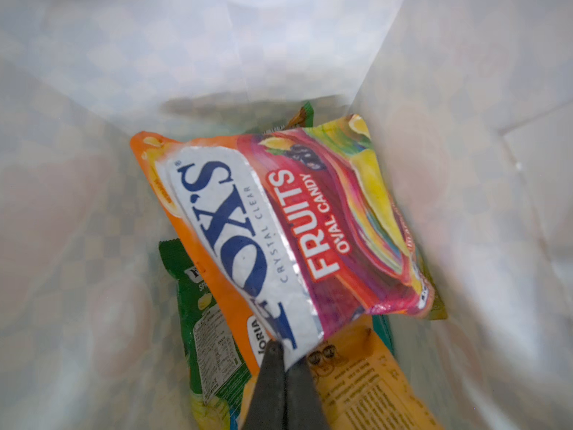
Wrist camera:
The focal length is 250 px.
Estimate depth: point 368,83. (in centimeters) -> Approximately 13.0 centimeters
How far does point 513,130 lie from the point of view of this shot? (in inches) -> Approximately 2.6 inches
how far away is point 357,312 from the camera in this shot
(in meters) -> Approximately 0.088 meters
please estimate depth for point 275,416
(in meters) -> Approximately 0.061 meters
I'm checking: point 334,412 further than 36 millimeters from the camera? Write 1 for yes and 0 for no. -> 1
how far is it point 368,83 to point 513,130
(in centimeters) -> Approximately 7.9 centimeters
